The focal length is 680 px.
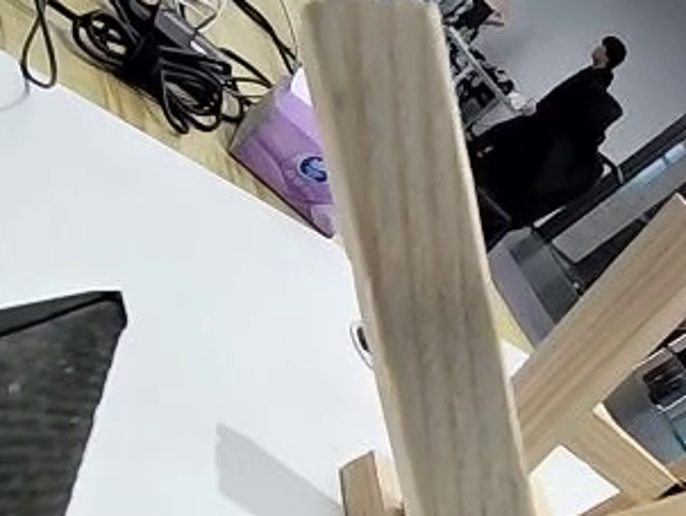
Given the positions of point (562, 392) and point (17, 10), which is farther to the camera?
point (17, 10)

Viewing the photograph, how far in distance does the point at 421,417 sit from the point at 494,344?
0.043ft

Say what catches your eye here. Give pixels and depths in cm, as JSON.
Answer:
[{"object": "leg", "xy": [434, 480], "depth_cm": 8.6}]

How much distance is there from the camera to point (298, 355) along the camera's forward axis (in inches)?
18.54

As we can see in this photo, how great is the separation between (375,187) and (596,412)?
27.0 cm

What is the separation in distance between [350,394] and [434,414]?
40.9 cm

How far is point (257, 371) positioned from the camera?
42.2 centimetres

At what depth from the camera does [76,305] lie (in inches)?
3.43

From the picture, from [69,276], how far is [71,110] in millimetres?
155

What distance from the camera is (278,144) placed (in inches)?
24.02

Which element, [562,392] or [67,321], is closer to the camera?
[67,321]

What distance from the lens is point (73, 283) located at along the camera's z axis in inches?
14.02

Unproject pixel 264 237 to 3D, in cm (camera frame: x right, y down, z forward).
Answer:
(-6.2, -1.6, 56.0)

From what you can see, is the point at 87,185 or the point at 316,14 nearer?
the point at 316,14

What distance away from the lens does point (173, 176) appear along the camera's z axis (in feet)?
1.68

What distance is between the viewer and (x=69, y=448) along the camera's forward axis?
0.08 m

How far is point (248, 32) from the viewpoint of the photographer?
95.9cm

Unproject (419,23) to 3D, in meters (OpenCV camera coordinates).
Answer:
(0.009, -0.028, 0.084)
